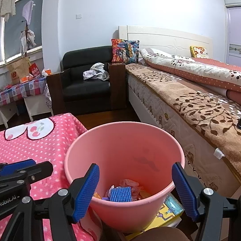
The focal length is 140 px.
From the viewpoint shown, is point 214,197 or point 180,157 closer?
point 214,197

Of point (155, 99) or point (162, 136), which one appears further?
point (155, 99)

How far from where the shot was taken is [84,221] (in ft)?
0.679

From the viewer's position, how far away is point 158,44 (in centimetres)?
186.8

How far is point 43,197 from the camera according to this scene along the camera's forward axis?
191 millimetres

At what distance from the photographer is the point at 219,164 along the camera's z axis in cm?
29.9

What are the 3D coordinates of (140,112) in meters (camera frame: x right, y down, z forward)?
(0.170, -0.065, 1.144)

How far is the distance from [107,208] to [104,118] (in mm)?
1360

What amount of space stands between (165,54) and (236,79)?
127.8 centimetres

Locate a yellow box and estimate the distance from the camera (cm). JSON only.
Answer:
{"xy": [169, 210], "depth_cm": 32.8}

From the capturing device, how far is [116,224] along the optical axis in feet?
0.730

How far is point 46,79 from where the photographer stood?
54.25 inches

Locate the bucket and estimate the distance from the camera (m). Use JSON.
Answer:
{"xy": [126, 144], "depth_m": 0.362}

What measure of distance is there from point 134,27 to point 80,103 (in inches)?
54.65

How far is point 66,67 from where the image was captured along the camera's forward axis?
1.793 m

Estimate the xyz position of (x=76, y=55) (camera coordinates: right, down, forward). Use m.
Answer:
(-0.667, -0.945, 1.777)

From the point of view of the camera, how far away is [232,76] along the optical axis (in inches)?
17.06

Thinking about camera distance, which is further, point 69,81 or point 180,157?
point 69,81

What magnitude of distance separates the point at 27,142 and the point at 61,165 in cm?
19.3

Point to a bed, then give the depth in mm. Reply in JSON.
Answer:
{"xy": [215, 117], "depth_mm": 370}
